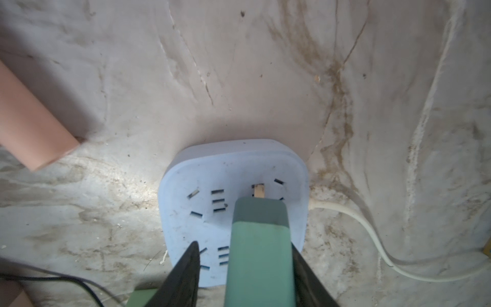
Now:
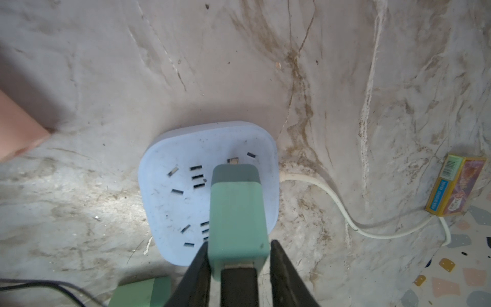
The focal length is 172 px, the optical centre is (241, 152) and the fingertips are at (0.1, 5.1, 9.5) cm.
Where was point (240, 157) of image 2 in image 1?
[266, 184]
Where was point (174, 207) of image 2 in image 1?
[192, 229]
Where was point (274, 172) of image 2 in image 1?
[303, 202]
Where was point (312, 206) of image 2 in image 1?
[341, 235]
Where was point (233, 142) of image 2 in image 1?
[260, 167]
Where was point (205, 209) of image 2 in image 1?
[224, 235]
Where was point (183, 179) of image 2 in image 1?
[203, 202]
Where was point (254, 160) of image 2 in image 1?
[281, 187]
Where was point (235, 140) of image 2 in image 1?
[262, 165]
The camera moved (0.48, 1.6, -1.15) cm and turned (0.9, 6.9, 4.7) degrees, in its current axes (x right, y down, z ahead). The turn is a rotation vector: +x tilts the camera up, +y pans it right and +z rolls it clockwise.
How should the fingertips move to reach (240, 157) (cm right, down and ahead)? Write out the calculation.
In image 1: (266, 184)
Lens distortion: small
Corrected for the turn = (266, 184) rotated by (-0.9, -6.9, -4.7) degrees = (248, 185)
Disparity in y = 185 - 157 = 28 px
Pixels from centre = 185 - 152 = 33 px
Depth = (focal length * move down - pixels from centre * move ahead) / disparity = (172 * 1.6 - 33 * (-1.15)) / 28 = (275.2 - (-37.95)) / 28 = 313.15 / 28 = 11.2 cm
Right of the camera = (x - centre x) * depth / focal length = (240 - 241) * 11.2 / 172 = -0.1 cm
Down from the camera = (y - centre y) * depth / focal length = (157 - 152) * 11.2 / 172 = 0.3 cm
Offset = (right, down, depth) - fingertips = (-0.1, 0.3, 11.2) - (0.1, 5.1, 9.5) = (-0.2, -4.8, 1.7) cm
Would the fingertips close on that exact spot? no
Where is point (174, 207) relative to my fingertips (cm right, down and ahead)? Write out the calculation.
In image 1: (192, 229)
Lens distortion: small
Corrected for the turn = (192, 229) rotated by (-0.9, -6.9, -4.7) degrees = (175, 240)
Disparity in y = 240 - 207 = 33 px
Pixels from centre = 240 - 152 = 88 px
Depth = (focal length * move down - pixels from centre * move ahead) / disparity = (172 * 1.6 - 88 * (-1.15)) / 33 = (275.2 - (-101.2)) / 33 = 376.4 / 33 = 11.4 cm
Right of the camera: about -4.4 cm
Down from the camera: about 3.4 cm
Offset = (right, down, depth) - fingertips = (-4.4, 3.4, 11.4) - (0.1, 5.1, 9.5) = (-4.5, -1.7, 1.9) cm
Would the fingertips close on that exact spot? no
